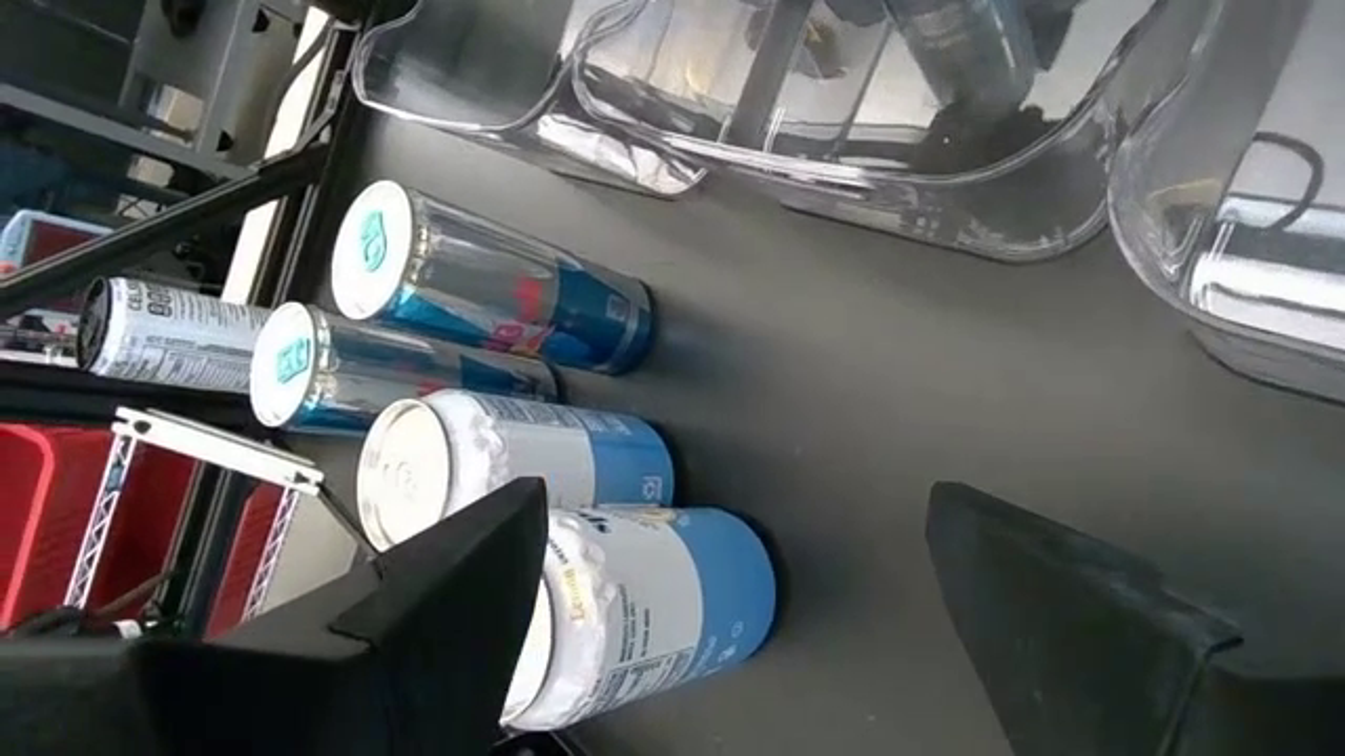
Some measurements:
Q1. If the camera pans steadily, which direction, left or right, keeps the blue-and-silver soda can at pixel (442,274) in view the longest?
A1. Left

Q2. If you cut the photo in half but wanted to keep the blue-and-silver soda can at pixel (442,274), which half would you keep, left or right?
A2. Left

Q3. Does the blue-and-silver soda can at pixel (442,274) fail to be farther from the camera than the silver-topped soda can at pixel (171,337)?
A3. Yes

